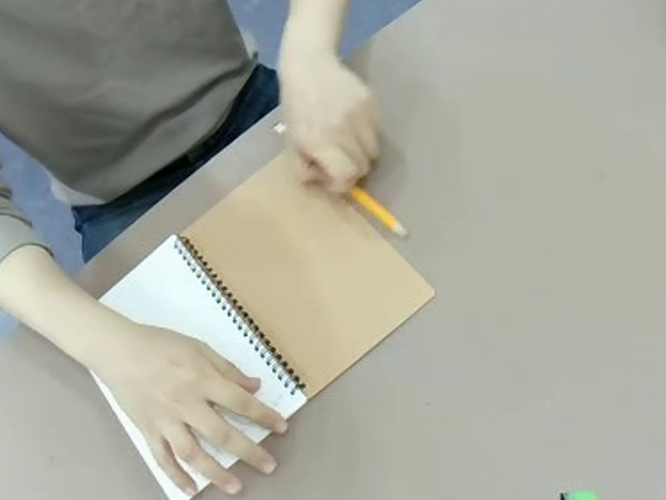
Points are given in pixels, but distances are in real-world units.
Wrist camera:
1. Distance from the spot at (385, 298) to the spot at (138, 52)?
39.3 cm
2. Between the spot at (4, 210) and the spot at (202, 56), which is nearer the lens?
The spot at (4, 210)
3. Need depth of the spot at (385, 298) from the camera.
53.5 cm
